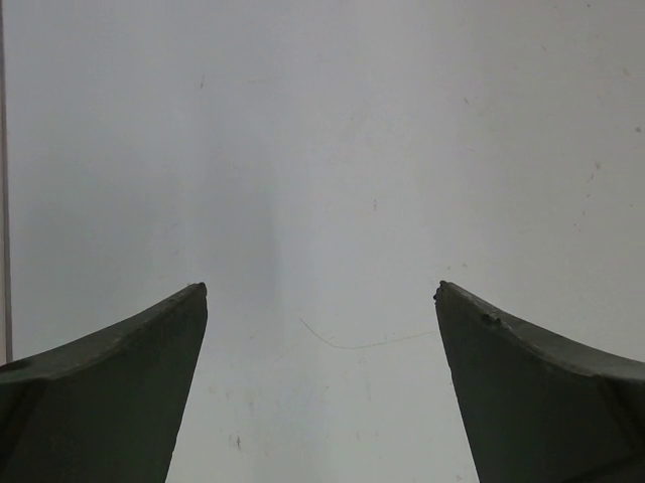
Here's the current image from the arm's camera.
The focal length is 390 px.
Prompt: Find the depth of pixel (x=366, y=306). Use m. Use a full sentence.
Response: The range from the camera to pixel (x=366, y=306) is 0.308 m.

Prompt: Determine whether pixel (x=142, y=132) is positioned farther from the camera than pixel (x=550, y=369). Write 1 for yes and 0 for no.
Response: 1

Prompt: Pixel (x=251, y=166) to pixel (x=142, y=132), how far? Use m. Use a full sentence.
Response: The segment joining pixel (x=251, y=166) and pixel (x=142, y=132) has a length of 0.094 m.

